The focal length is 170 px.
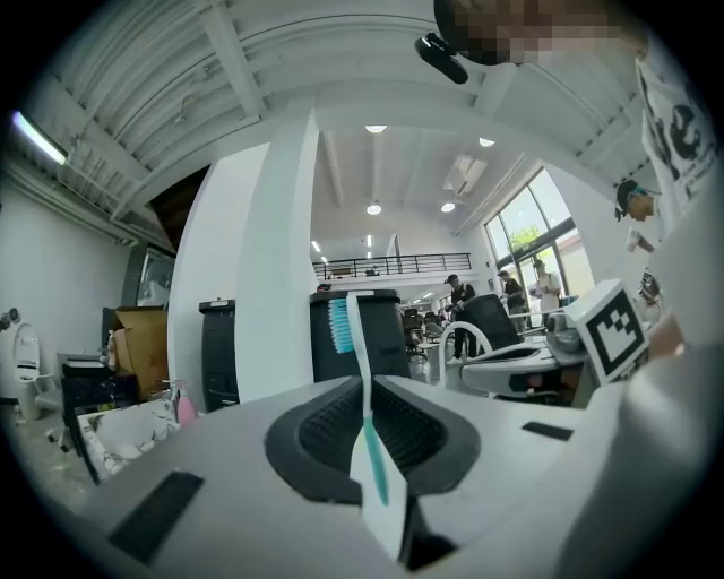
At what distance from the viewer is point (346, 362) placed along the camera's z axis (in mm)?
786

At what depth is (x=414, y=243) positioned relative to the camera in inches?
259.44

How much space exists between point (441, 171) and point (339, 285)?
5337mm

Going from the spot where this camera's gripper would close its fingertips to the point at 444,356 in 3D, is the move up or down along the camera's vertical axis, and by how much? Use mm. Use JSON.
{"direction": "down", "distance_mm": 154}

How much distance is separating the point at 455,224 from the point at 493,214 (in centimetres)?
188.4

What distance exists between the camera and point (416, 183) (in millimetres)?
5226

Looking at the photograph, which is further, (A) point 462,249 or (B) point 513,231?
(A) point 462,249

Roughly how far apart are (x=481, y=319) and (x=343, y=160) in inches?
224.39

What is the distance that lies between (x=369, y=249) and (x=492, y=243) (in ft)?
15.903

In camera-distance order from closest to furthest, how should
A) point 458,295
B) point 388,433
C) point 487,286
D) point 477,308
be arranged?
point 388,433
point 477,308
point 458,295
point 487,286

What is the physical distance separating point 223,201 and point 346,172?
5.035m

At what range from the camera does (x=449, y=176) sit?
454.6 centimetres

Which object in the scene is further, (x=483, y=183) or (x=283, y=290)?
(x=483, y=183)

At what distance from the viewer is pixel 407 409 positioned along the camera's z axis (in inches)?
2.71

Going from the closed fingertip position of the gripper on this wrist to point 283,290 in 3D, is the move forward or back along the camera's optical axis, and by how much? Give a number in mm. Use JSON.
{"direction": "forward", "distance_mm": 431}

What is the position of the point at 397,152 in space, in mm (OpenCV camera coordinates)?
(993, -4096, 4210)

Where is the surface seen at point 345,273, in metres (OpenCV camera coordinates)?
(-0.724, -0.651, 6.604)

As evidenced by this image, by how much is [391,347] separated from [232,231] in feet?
5.326

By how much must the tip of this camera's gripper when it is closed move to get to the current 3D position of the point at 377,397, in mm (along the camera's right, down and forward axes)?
(0, 13, -16)

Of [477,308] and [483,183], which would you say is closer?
[477,308]

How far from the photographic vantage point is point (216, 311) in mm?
851

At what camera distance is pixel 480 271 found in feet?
19.809

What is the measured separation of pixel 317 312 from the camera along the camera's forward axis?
0.830 meters

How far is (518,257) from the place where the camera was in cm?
434.8

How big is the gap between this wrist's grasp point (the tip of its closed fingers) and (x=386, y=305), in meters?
0.814

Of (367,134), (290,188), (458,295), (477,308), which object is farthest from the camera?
(367,134)

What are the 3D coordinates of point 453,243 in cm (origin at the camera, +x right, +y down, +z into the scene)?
(375.3, -194.9, 660.4)
